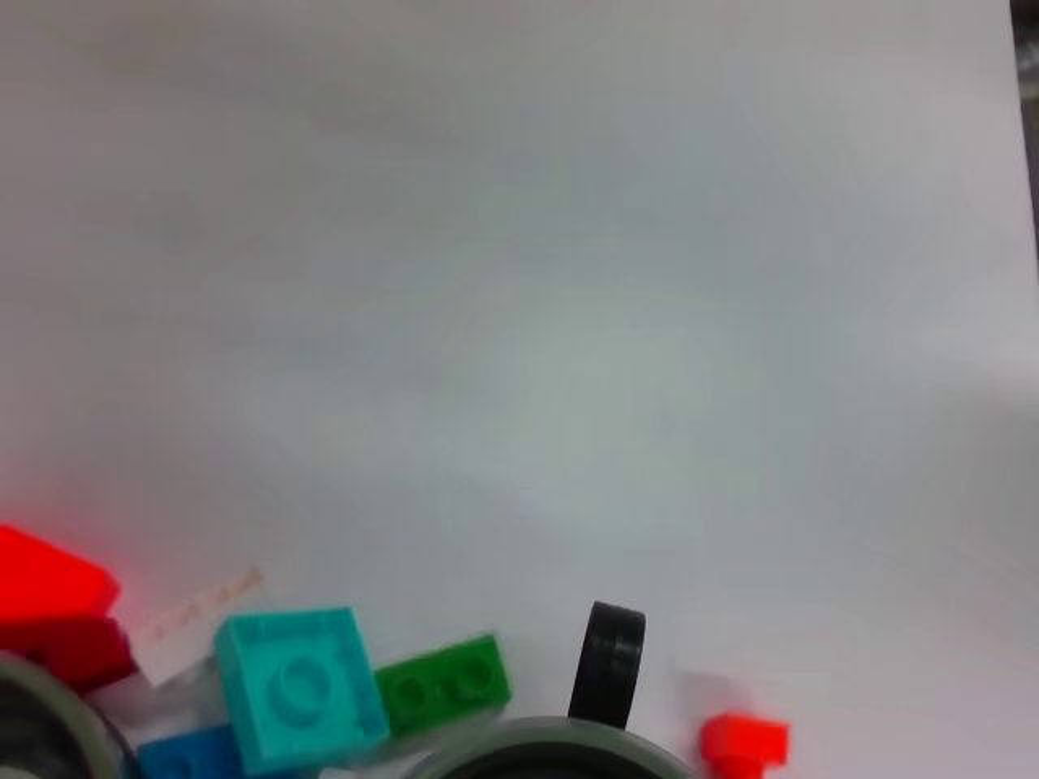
Q1. After a horizontal flip of the picture, would the green block seen at (460, 680) sit further to the right or left than the cyan block seen at (301, 690)?
a: right
b: left
A1. b

Q2. If you're looking at the separate red block seen at (741, 745) in the image and want to look at the cyan block seen at (301, 690) next, which way do you shift your gaze, left or right?
a: left
b: right
A2. a

Q3. Of the two ends of the x-interval covering the green block seen at (460, 680) and the separate red block seen at (741, 745), which, left or right, is set by the separate red block seen at (741, 745)?
a: left
b: right
A3. b

